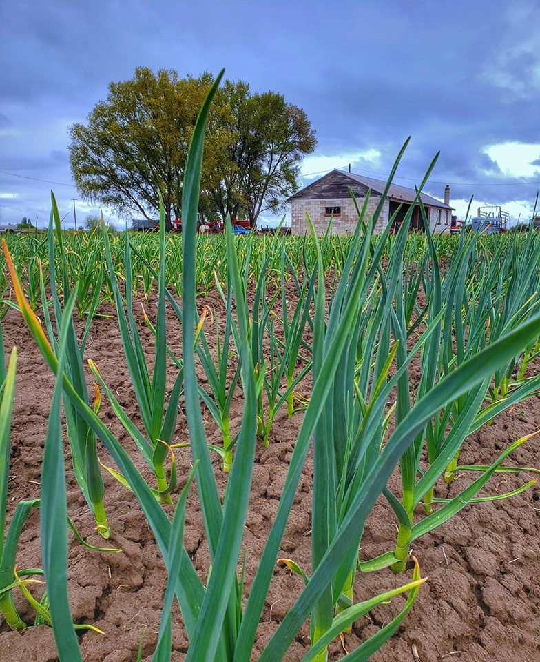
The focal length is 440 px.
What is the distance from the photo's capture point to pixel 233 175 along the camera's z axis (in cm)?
2483

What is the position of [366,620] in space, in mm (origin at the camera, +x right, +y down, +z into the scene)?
(146, 440, 668)

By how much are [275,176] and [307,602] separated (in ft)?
93.3

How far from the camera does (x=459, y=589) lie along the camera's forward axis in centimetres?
73

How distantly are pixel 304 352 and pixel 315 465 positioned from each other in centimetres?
165

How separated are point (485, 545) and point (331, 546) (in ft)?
2.16

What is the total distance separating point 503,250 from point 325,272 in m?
0.88

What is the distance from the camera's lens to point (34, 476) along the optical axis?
1.00 metres

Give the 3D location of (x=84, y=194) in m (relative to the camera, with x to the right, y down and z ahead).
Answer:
(-10.43, -7.68, 24.66)

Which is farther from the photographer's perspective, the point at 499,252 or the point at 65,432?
the point at 499,252

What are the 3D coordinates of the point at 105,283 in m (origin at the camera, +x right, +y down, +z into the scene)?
(-0.87, -0.25, 2.31)

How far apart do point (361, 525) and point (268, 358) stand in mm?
1250

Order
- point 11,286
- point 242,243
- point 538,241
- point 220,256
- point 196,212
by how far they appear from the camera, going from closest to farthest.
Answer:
point 196,212 → point 538,241 → point 11,286 → point 220,256 → point 242,243

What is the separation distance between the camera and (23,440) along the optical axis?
112 cm

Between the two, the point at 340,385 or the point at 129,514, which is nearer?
the point at 340,385

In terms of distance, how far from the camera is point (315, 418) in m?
0.36

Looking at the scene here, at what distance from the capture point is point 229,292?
637 millimetres

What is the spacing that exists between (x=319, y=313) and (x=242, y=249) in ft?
11.5

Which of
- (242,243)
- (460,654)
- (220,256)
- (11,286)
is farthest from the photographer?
(242,243)

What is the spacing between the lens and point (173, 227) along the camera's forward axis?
16.2 meters

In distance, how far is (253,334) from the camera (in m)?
1.01

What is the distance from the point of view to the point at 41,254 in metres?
2.43

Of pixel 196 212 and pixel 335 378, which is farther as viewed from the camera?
pixel 335 378
